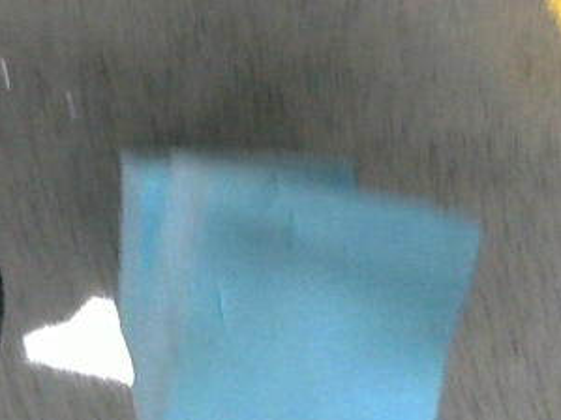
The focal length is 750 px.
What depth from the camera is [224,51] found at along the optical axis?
25.1 centimetres

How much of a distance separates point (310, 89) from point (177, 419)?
152 millimetres

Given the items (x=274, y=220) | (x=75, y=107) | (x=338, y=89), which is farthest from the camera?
(x=338, y=89)

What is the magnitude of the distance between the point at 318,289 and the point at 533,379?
0.614 ft

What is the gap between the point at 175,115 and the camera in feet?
0.815

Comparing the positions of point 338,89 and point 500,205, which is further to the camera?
point 500,205

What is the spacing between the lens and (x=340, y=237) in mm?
140

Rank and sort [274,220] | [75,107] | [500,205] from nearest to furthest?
1. [274,220]
2. [75,107]
3. [500,205]

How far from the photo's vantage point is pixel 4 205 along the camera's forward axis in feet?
0.773

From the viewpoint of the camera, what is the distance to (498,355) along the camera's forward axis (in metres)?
0.290

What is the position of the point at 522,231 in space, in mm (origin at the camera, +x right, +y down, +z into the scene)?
(91, 8, 289)

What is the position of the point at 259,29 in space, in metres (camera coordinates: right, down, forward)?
(-0.007, -0.062, 0.254)

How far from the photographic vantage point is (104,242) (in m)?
0.246

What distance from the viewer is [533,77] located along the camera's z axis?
286 mm

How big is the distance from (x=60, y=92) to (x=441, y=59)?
136 millimetres

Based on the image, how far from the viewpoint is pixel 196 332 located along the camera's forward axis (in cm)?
13.4

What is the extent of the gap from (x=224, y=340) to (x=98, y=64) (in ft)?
0.447

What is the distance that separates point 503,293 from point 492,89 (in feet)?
0.251

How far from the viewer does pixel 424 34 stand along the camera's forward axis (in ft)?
0.891

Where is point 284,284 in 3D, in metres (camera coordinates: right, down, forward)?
(0.000, 0.013, 0.137)

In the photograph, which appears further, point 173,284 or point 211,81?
point 211,81

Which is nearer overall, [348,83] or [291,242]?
[291,242]

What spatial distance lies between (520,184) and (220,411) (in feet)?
0.618
